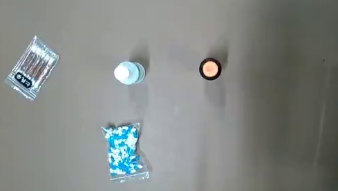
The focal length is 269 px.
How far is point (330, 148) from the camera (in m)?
0.624
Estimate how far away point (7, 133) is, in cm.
63.3
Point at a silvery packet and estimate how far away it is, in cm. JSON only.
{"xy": [32, 68], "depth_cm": 60.8}
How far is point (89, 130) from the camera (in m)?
0.628
